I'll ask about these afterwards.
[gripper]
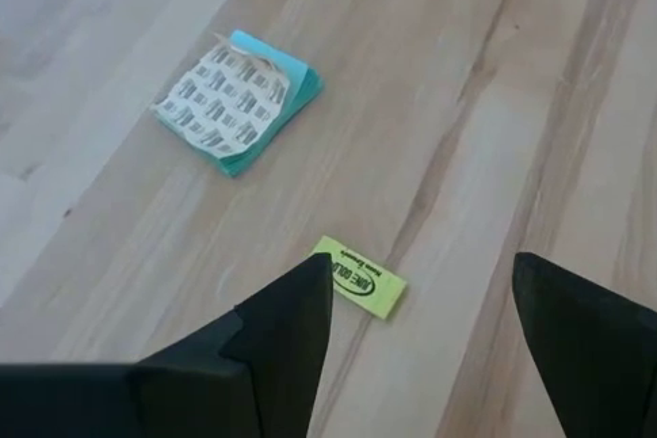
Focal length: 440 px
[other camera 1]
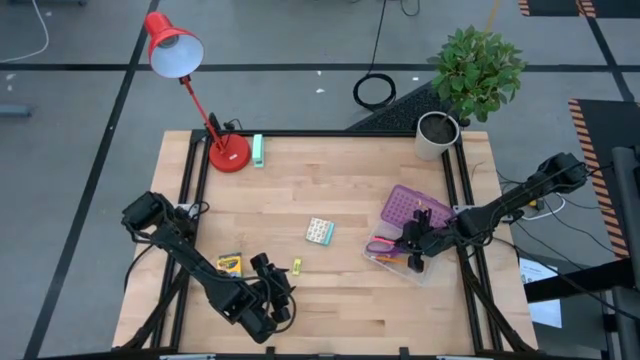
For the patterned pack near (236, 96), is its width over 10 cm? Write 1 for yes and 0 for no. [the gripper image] 0
